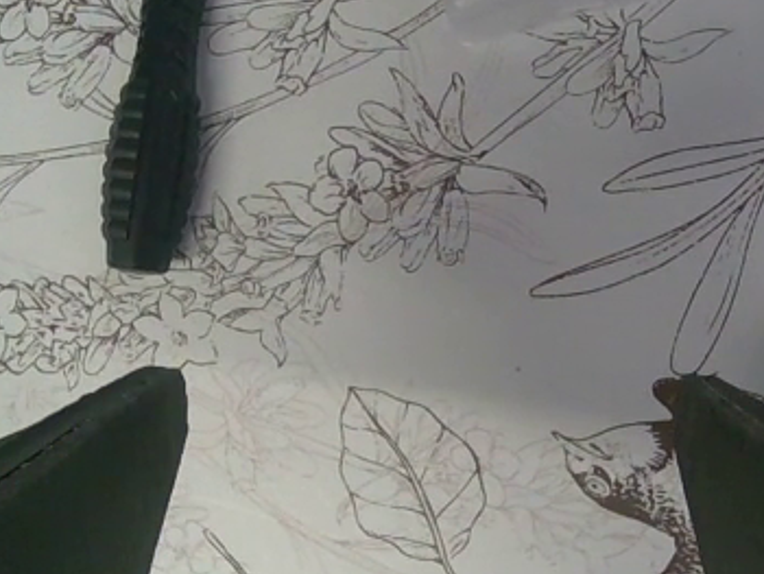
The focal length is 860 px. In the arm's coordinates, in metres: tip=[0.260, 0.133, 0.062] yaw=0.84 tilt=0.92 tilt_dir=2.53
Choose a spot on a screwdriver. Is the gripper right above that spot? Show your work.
Screwdriver: at (156, 132)
Spot straight below the gripper: (455, 372)
Error right in the picture ≈ -0.067 m
Error up in the picture ≈ 0.057 m
Picture right, in the arm's axes = (cos(yaw), sin(yaw)) = (cos(0.84), sin(0.84)) = (0.667, 0.745)
Picture up, in the arm's axes = (-sin(yaw), cos(yaw)) = (-0.745, 0.667)
Move = error right × picture right + error up × picture up = -0.067 × (0.667, 0.745) + 0.057 × (-0.745, 0.667) = (-0.087, -0.012) m
Target = tip + move = (0.260, 0.133) + (-0.087, -0.012) = (0.173, 0.121) m
Length of the move = √((-0.087)² + (-0.012)²) = 0.088 m
Lined up (within 0.02 m)? 0.088 ≥ 0.02, so no
